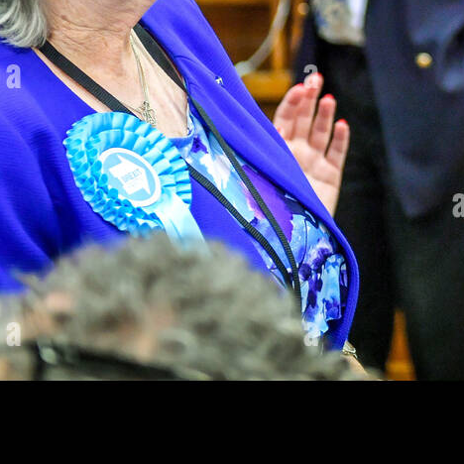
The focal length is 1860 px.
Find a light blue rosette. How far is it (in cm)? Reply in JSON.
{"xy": [131, 175], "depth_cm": 143.3}
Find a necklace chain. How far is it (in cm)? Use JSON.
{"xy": [143, 86], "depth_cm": 155.5}
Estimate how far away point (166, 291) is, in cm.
110.8
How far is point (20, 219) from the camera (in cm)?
140.2
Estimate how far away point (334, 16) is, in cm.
240.9
